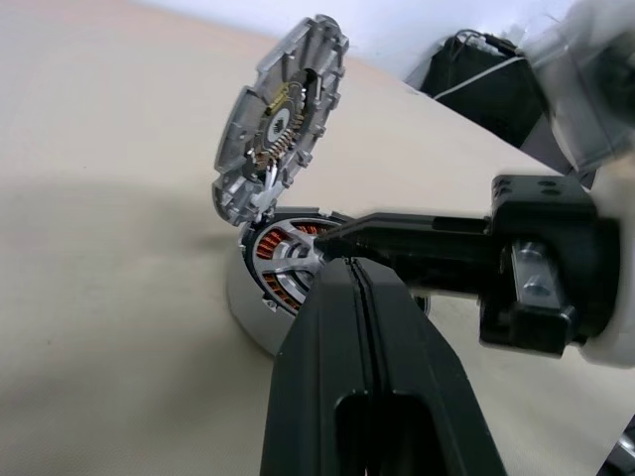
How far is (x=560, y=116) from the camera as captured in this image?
0.354 ft

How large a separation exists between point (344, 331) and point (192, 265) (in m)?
0.143

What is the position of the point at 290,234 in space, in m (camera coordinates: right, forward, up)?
(-0.013, 0.192, 0.002)

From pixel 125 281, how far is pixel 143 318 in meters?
0.023

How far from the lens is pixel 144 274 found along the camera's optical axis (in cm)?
17.8

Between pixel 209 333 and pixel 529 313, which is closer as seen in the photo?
pixel 529 313

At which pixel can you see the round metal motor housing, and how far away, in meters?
(248,312), 0.160 meters

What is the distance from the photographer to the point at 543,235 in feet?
0.387

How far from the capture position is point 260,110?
0.136m

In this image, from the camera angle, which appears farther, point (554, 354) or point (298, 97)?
point (298, 97)

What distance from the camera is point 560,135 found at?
0.112 meters

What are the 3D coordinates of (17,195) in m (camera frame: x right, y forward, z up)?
(-0.149, 0.192, 0.022)

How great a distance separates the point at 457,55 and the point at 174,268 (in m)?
1.147

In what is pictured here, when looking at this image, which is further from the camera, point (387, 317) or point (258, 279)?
point (258, 279)

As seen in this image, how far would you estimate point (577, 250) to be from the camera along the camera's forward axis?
11.4 centimetres

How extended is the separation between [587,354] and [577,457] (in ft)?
0.266

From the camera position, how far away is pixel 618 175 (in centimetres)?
11.1

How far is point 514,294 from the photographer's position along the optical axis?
110 mm
